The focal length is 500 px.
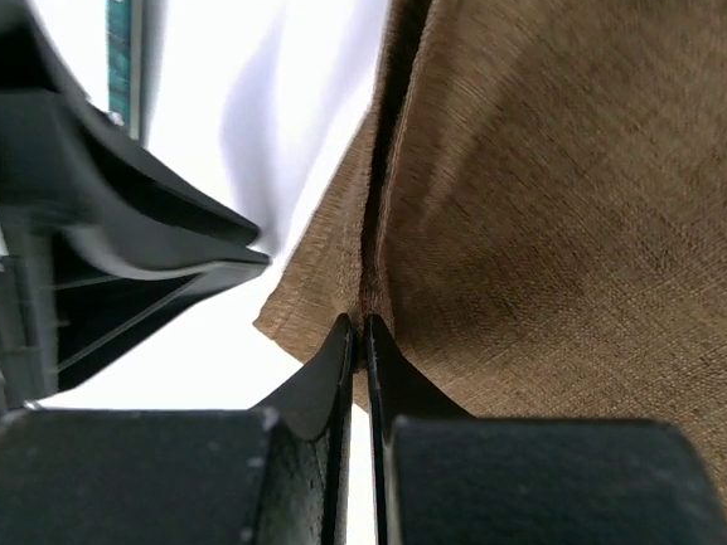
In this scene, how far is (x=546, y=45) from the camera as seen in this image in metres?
0.11

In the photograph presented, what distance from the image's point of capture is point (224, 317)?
0.22 m

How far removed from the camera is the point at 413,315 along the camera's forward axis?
152 mm

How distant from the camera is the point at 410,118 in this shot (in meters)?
0.13

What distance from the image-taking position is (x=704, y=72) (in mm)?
103

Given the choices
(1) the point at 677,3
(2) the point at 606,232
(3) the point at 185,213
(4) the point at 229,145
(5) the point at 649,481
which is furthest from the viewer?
(4) the point at 229,145

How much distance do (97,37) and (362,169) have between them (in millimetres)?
129

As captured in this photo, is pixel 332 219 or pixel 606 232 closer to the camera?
pixel 606 232

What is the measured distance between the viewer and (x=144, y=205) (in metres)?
0.13

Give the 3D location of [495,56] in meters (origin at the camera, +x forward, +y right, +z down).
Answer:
(0.119, 0.032, -0.053)

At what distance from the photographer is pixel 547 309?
13.2 cm

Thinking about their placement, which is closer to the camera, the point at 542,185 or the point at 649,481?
the point at 649,481

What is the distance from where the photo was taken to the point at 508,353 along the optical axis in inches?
5.52

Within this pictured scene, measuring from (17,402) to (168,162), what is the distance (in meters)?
0.11

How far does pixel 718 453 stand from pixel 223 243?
0.15m

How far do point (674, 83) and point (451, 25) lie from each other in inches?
2.07

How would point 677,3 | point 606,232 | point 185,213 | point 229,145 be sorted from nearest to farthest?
point 677,3
point 606,232
point 185,213
point 229,145

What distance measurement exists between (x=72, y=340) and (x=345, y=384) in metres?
0.08

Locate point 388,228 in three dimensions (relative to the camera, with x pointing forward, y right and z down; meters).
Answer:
(0.145, 0.007, -0.013)

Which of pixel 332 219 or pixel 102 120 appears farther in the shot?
pixel 332 219

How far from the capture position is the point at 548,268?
129 millimetres

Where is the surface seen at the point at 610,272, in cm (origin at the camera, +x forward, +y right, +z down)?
(12.3, 6.2, 0.0)
